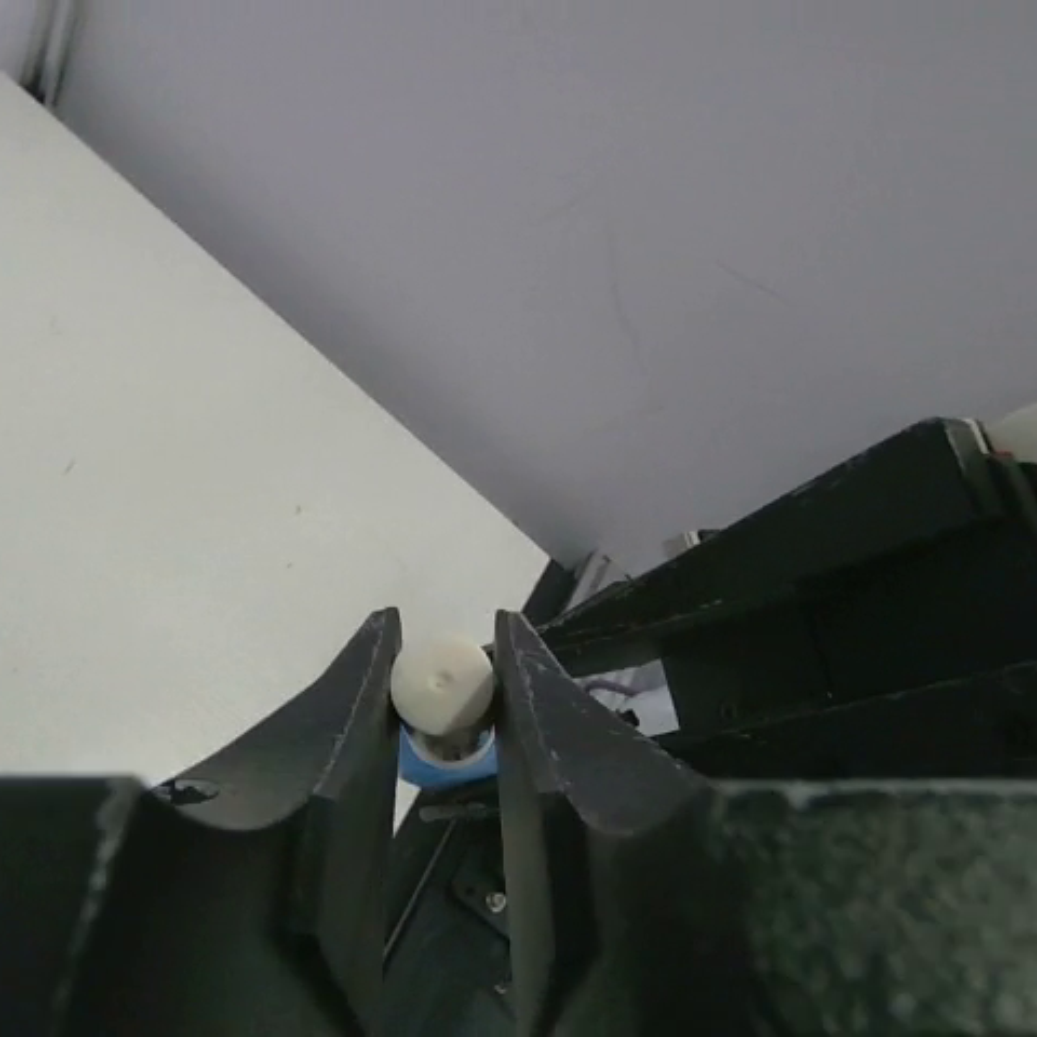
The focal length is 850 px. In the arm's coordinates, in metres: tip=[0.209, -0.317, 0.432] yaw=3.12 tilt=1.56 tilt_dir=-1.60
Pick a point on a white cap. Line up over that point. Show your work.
White cap: at (443, 679)
Going straight down, the gripper lands at: (29, 1004)
Error right in the image ~ -0.011 m (measured parallel to the ground, though from here the point appears right of the landing spot)
Error up in the image ~ -0.020 m (measured parallel to the ground, though from here the point appears above the landing spot)
Image right, in the arm's axes = (cos(yaw), sin(yaw)) = (cos(3.12), sin(3.12)) = (-1.000, 0.022)
Image up, in the arm's axes = (-sin(yaw), cos(yaw)) = (-0.022, -1.000)
Move = error right * image right + error up * image up = -0.011 * (-1.000, 0.022) + (-0.020) * (-0.022, -1.000) = (0.011, 0.020) m
Target = tip + move = (0.209, -0.317) + (0.011, 0.020) = (0.220, -0.297) m
Length of the move = sqrt(0.011**2 + 0.020**2) = 0.023 m
Lined up before the move (within 0.02 m)? 0.023 >= 0.02, so no
